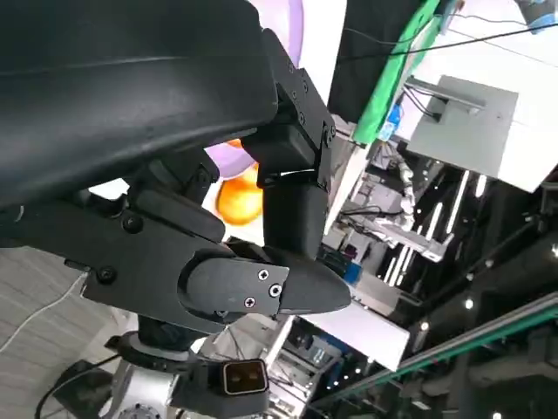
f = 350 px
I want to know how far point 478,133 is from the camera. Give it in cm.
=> 136.4cm
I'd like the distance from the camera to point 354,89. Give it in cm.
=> 96.1cm
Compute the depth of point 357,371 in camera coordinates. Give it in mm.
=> 5003mm
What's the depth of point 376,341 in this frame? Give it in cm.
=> 282.8cm
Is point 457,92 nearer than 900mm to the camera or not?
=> no
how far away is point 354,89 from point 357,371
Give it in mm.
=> 4939mm
